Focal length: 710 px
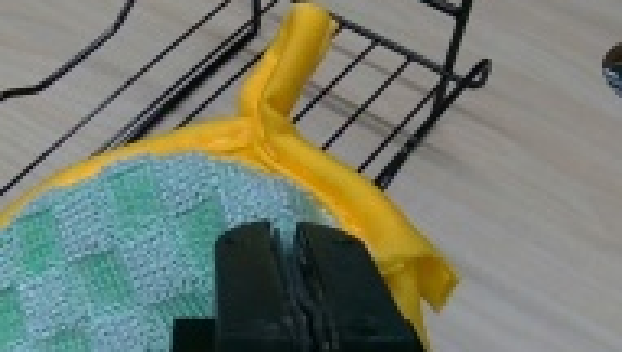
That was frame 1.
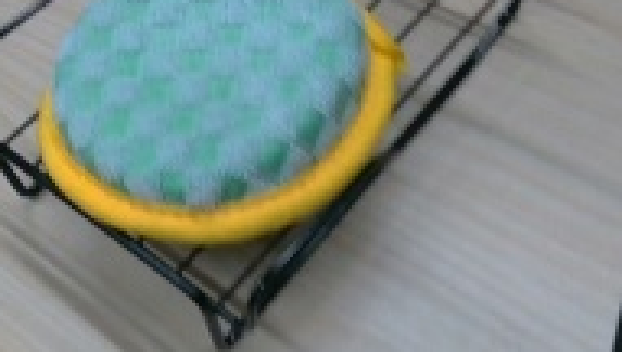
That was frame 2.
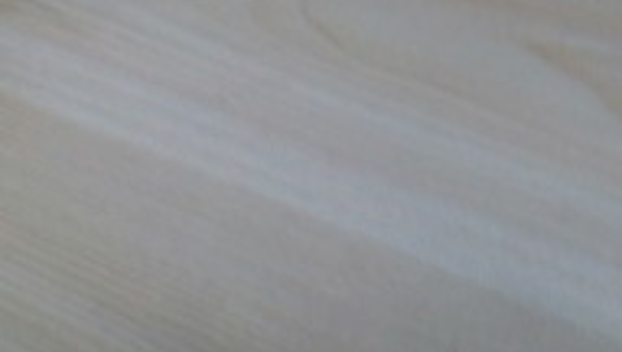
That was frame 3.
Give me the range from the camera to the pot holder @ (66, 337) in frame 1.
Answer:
The depth is 12.2cm.
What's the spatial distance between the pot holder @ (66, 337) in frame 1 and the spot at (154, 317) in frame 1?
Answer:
1.8cm
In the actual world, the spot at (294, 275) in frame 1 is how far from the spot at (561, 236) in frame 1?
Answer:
Just about 22.9cm.
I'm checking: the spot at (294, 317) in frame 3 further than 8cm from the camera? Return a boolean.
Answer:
true
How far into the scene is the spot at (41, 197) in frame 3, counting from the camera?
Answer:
Around 19.2cm.
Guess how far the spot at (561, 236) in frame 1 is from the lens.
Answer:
It's roughly 30.5cm from the lens.
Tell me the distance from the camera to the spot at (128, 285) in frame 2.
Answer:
I'd say 25.5cm.
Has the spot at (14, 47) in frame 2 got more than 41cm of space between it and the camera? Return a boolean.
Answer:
false
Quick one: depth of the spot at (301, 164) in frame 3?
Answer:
19.2cm or so.
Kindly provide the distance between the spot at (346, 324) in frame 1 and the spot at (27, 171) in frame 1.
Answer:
I get 27.7cm.
